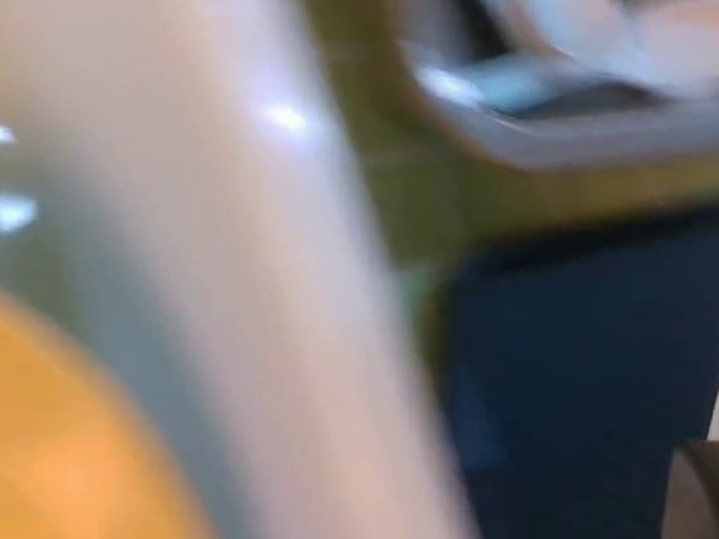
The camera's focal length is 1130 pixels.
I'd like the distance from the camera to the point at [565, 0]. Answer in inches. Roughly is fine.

It's about 17 in away.

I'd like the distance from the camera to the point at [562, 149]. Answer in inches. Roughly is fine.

It's about 13 in away.

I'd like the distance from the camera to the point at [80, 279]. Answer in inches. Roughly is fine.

It's about 14 in away.

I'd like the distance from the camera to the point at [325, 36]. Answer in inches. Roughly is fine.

It's about 15 in away.

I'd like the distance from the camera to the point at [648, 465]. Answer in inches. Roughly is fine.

It's about 17 in away.

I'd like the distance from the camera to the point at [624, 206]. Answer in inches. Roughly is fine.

It's about 17 in away.

